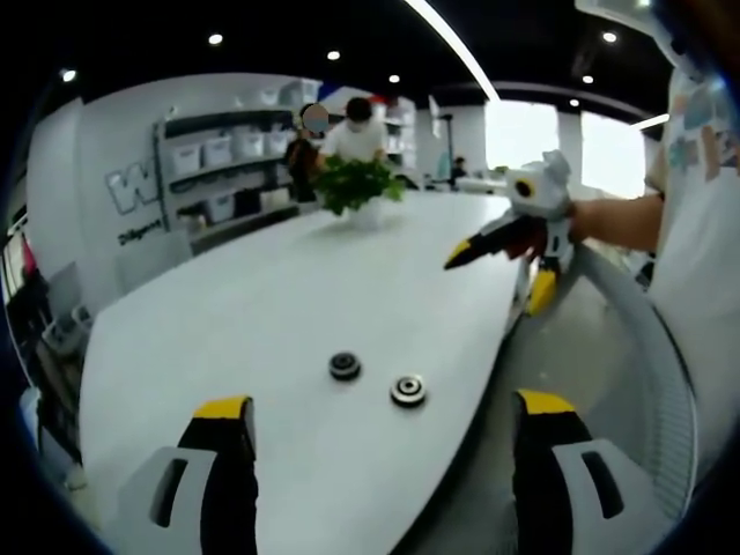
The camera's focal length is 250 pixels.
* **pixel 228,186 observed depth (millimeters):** 2091
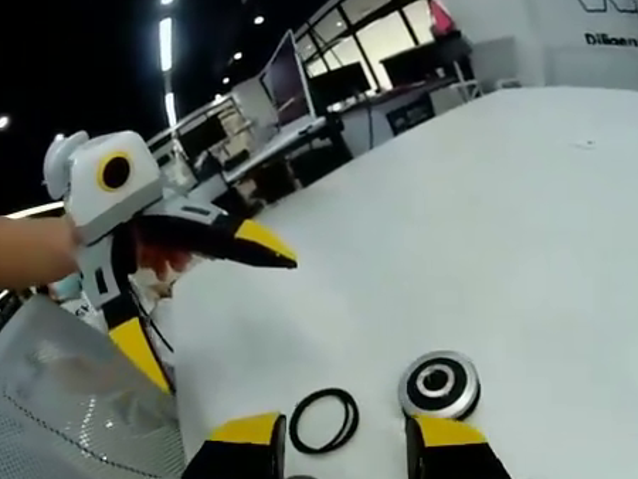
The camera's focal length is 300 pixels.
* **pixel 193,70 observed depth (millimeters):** 3437
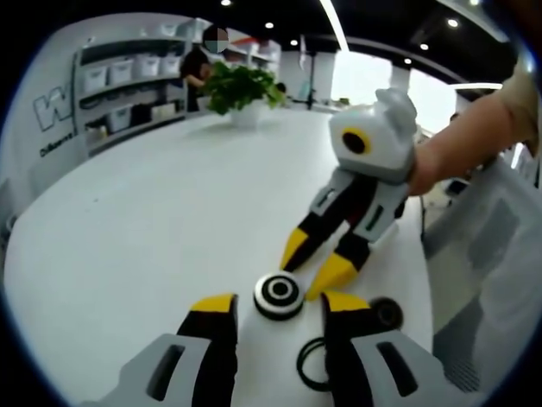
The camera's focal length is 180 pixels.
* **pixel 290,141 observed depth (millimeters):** 571
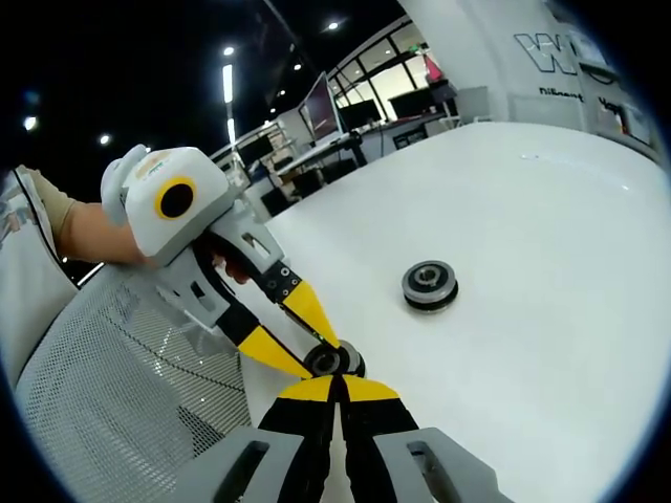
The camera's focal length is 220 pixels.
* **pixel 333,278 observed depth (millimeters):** 237
